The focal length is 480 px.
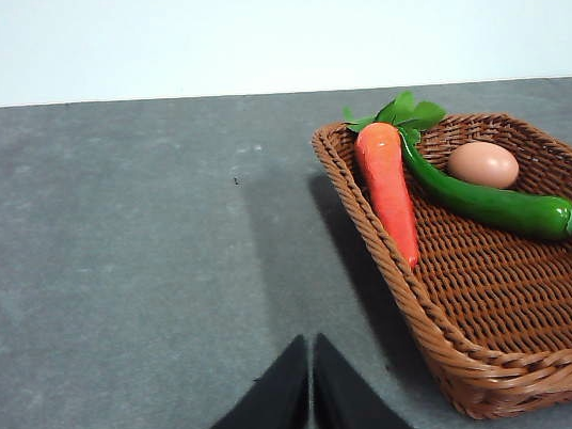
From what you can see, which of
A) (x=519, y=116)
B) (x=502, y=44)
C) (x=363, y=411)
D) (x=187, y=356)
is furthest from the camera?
(x=502, y=44)

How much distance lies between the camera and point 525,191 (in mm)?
399

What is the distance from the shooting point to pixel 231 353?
284 mm

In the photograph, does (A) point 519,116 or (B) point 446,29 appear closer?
(A) point 519,116

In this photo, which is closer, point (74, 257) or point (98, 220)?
point (74, 257)

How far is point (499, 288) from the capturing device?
309 mm

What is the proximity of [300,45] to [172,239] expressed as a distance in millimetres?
429

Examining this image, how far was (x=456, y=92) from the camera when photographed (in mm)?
729

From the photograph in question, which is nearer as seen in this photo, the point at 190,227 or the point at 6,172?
the point at 190,227

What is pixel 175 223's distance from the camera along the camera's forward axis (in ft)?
1.360

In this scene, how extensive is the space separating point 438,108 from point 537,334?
231 mm

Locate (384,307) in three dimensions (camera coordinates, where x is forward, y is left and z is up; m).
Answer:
(0.314, -0.065, -0.061)

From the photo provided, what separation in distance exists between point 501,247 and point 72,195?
0.375 meters

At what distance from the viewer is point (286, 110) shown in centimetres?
67.0

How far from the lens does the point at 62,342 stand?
29.8 centimetres

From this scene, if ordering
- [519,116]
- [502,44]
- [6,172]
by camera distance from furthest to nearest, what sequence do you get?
[502,44]
[519,116]
[6,172]

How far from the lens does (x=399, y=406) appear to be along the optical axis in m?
0.248

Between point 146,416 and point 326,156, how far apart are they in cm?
21.7

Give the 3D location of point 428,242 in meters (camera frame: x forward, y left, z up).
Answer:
(0.357, -0.107, -0.021)

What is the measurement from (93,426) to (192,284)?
11.6 cm

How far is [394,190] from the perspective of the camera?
357mm

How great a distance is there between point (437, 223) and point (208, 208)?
19.7 centimetres

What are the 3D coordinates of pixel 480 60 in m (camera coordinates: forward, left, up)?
(0.763, -0.308, 0.244)
